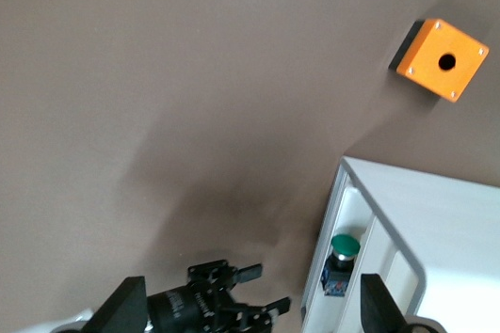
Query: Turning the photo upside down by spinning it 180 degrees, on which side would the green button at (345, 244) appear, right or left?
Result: Left
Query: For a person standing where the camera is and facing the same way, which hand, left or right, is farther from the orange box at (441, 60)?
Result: Left
